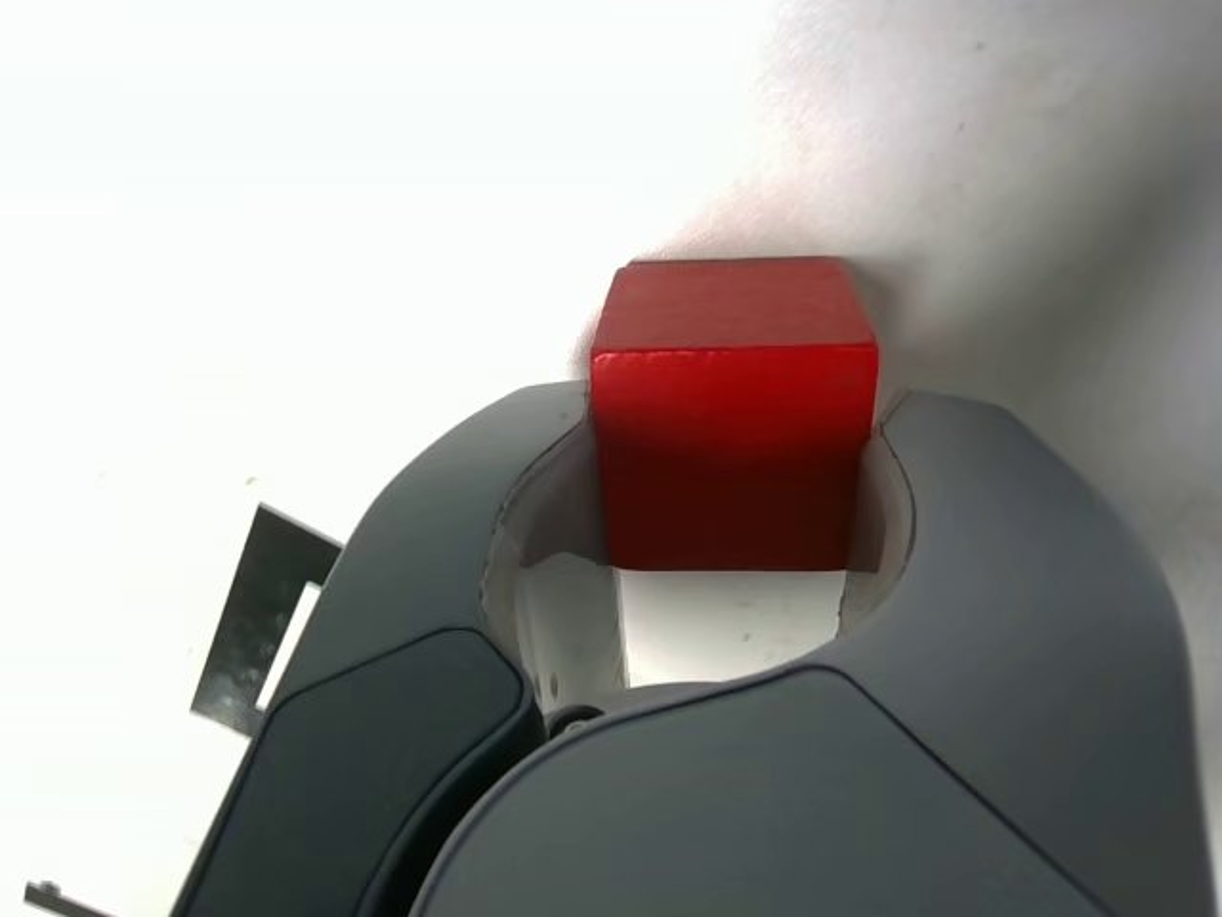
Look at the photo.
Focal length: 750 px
> Any idea how wide the small solid red cube at (732, 367) is? Answer in mm. Roughly is fine.
39 millimetres.
> How far does the camera sit from the small solid red cube at (732, 367)? Answer in mm. Roughly is fine.
101 millimetres.
